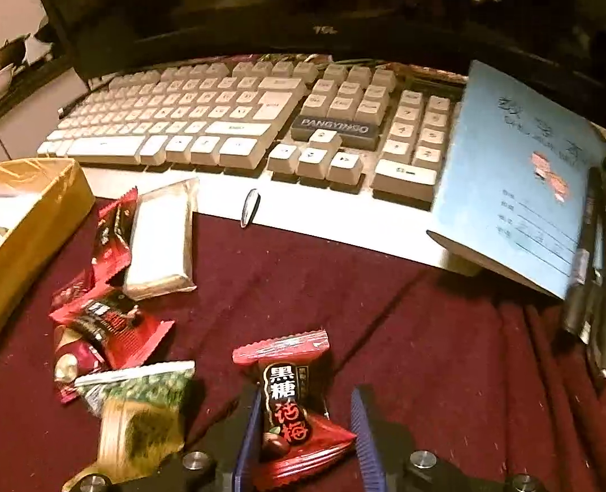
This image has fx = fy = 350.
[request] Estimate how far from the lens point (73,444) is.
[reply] 0.113 meters.
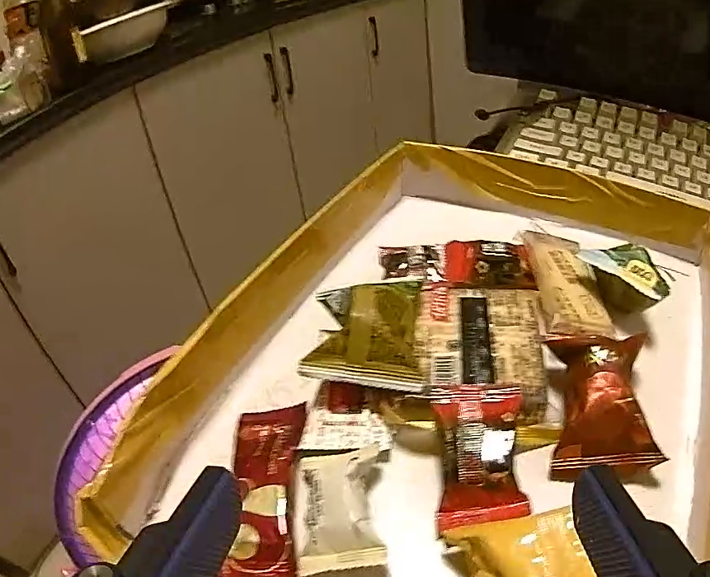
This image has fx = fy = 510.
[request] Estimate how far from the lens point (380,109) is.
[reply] 1.520 meters.
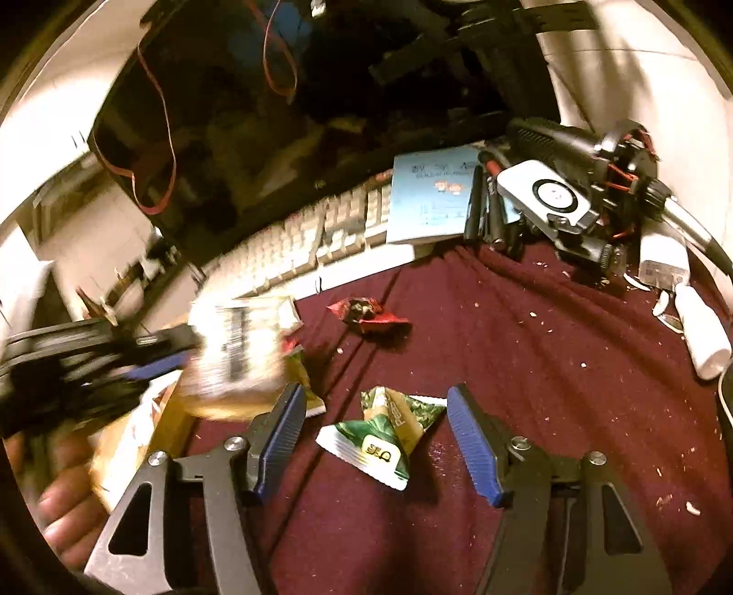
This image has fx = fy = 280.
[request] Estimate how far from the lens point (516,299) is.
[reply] 0.164 meters.
